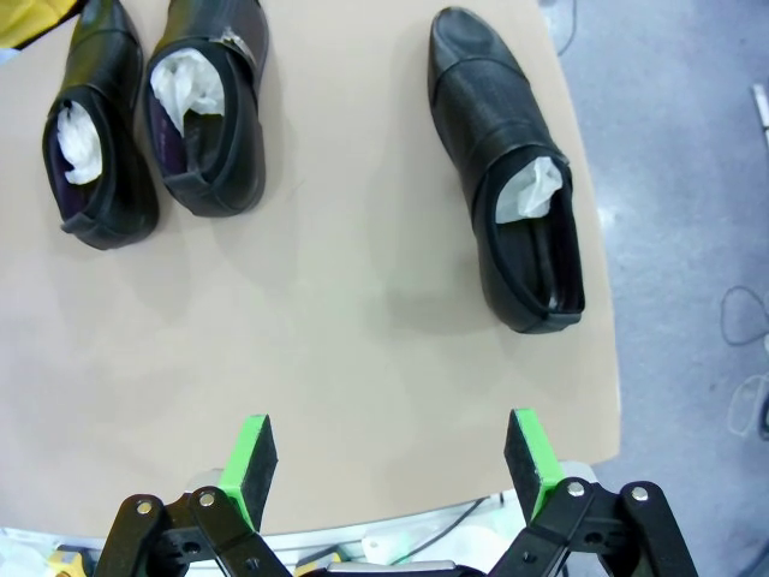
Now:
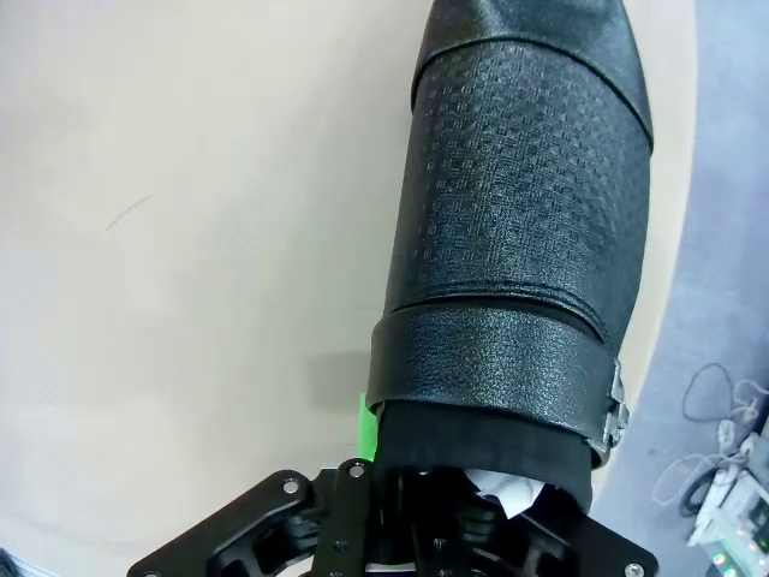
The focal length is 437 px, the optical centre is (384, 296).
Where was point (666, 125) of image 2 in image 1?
[542, 74]
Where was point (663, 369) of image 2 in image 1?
[692, 307]
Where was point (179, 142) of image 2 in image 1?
[321, 148]
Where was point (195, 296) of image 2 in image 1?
[346, 220]
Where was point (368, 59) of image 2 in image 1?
[398, 91]
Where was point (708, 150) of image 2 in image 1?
[655, 107]
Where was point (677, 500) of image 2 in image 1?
[754, 426]
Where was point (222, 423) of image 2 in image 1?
[374, 294]
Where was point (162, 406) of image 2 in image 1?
[335, 297]
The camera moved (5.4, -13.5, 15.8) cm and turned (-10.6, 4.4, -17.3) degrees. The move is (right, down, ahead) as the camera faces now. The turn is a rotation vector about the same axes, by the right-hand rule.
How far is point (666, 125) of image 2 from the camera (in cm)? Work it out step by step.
Match in image 1: (542, 74)
Lens distortion: too large to triangulate
Depth ≈ 15.5 cm
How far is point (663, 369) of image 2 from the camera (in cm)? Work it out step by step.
Match in image 1: (692, 307)
Lens distortion: too large to triangulate
Depth ≈ 122.6 cm
